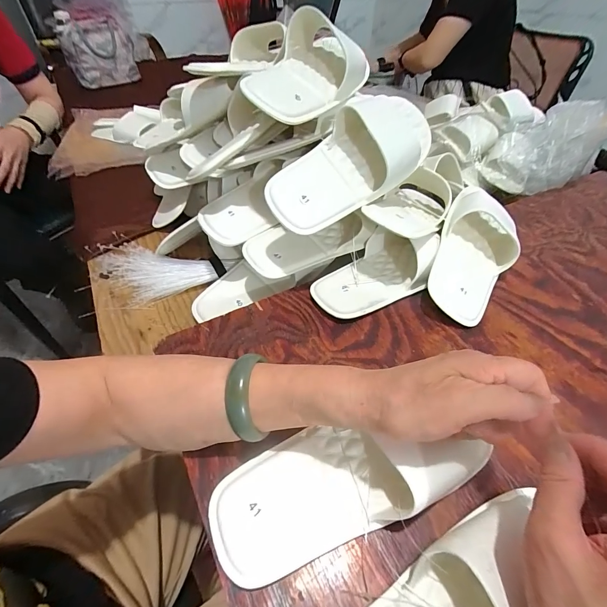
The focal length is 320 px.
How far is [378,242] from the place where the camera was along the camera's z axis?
450 millimetres

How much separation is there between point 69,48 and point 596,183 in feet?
5.661

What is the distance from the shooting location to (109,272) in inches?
19.10

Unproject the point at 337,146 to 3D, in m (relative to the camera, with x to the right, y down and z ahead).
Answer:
(0.040, -0.185, 0.379)

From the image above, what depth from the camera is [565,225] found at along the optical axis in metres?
0.532

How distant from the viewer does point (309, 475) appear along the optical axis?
248mm

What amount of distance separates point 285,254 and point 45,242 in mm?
885

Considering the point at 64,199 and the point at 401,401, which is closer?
the point at 401,401

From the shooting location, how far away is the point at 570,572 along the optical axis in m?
0.139

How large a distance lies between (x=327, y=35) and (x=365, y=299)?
1.269 feet

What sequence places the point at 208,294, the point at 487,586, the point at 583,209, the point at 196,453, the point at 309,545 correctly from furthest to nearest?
the point at 583,209 > the point at 208,294 > the point at 196,453 > the point at 309,545 > the point at 487,586

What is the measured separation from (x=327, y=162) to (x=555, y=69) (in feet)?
5.628

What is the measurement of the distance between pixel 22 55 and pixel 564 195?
4.471 feet

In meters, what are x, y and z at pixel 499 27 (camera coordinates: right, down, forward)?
(0.734, -1.032, 1.202)

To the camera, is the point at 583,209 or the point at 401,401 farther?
the point at 583,209

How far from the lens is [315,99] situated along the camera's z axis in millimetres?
382

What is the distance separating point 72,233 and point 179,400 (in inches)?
36.95

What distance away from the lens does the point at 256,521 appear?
0.747 ft

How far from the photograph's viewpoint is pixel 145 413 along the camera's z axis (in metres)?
0.241

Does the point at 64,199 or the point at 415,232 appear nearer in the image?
the point at 415,232

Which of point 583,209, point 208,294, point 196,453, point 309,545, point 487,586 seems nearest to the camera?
point 487,586

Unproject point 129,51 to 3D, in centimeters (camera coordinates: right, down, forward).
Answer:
(-69.8, -100.9, 128.9)

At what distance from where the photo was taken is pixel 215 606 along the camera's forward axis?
353 mm
